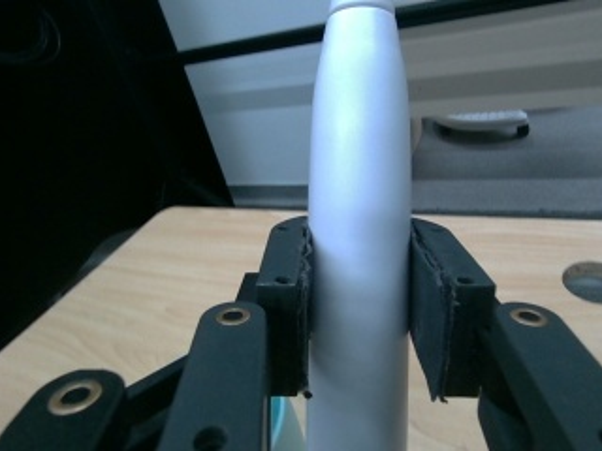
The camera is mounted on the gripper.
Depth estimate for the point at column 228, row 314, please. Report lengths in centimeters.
~7.3 centimeters
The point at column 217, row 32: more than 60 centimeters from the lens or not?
Yes
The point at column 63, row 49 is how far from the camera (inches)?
~42.2 inches
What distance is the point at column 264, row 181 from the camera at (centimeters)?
~168.4 centimeters
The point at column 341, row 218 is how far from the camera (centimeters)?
~9.2 centimeters
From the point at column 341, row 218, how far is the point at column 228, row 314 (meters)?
~0.034 meters
